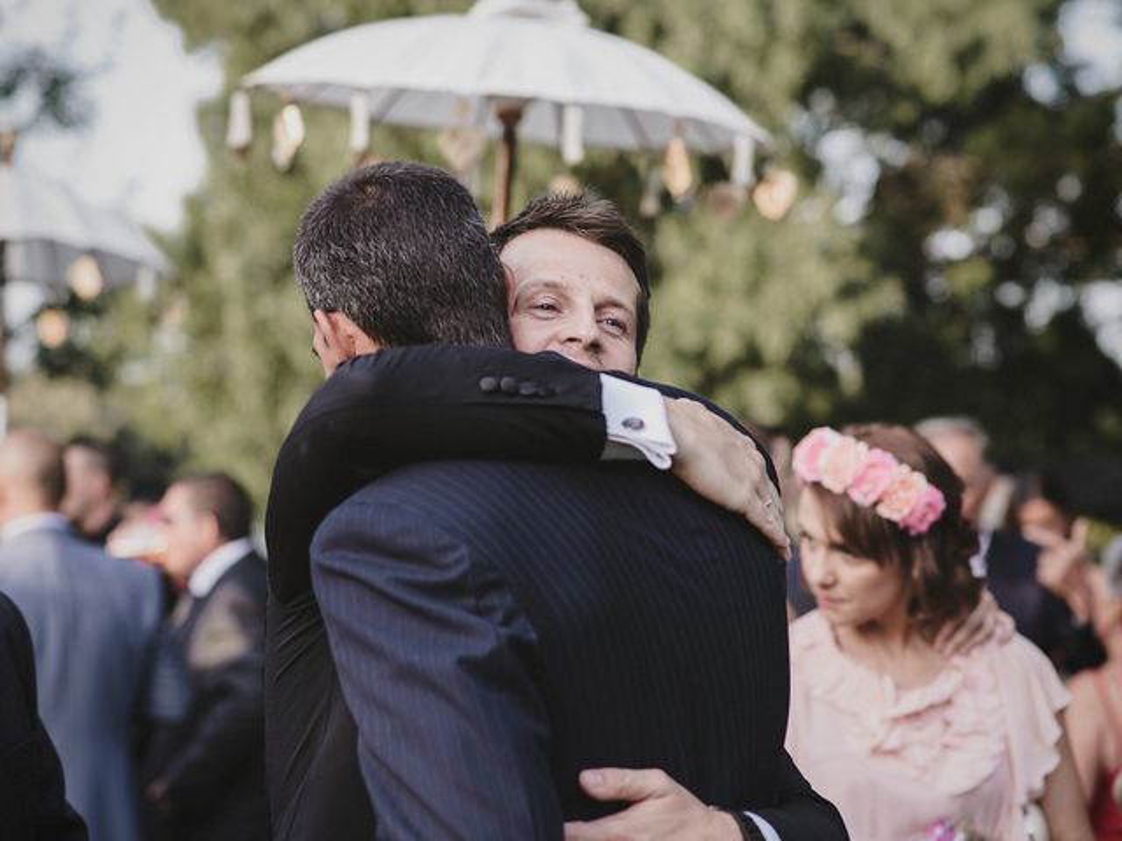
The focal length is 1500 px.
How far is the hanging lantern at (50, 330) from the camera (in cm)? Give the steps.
Edges: (52, 307), (52, 349)
Actual span ≈ 22.7 cm
Span in the image = 349 - 307 = 42 px
Depth = focal length × actual span / span in the image = 1500 × 22.7 / 42 = 810.7 cm
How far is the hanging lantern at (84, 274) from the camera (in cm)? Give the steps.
Edges: (85, 253), (85, 301)
Actual span ≈ 23.7 cm
Span in the image = 301 - 253 = 48 px
Depth = focal length × actual span / span in the image = 1500 × 23.7 / 48 = 740.6 cm
